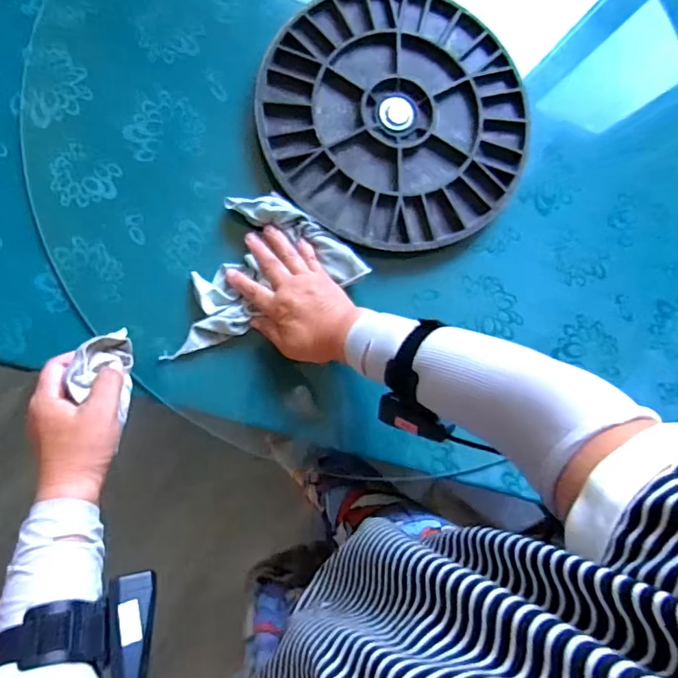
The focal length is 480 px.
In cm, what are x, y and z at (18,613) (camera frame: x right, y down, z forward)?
(-21.2, 18.1, 32.3)

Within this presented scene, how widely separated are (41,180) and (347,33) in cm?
40.6

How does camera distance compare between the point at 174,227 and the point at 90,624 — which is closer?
the point at 90,624

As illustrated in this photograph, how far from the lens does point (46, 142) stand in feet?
1.737

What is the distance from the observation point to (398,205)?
564mm

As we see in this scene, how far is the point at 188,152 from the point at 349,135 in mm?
194

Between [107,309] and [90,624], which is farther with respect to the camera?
[107,309]

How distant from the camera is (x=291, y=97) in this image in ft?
1.823

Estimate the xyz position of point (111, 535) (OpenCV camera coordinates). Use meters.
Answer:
(-0.548, 0.468, 1.167)

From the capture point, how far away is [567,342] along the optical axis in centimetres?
62.4

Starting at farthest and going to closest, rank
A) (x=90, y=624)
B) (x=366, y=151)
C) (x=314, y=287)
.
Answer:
(x=366, y=151) → (x=314, y=287) → (x=90, y=624)

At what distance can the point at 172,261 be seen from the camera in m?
0.547

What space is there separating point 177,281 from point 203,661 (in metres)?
1.096

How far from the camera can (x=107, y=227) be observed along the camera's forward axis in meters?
0.537

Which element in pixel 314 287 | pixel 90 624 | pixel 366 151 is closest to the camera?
pixel 90 624

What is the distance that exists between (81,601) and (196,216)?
0.388m

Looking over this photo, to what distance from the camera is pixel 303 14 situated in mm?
556

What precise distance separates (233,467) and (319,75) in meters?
1.074

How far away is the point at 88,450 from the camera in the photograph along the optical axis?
0.386 m

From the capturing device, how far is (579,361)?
620 millimetres

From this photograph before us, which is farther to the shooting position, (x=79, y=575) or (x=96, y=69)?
(x=96, y=69)

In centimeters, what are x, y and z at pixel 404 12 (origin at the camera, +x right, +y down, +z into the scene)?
(8.3, -41.5, 58.4)

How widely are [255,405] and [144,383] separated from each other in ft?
0.419
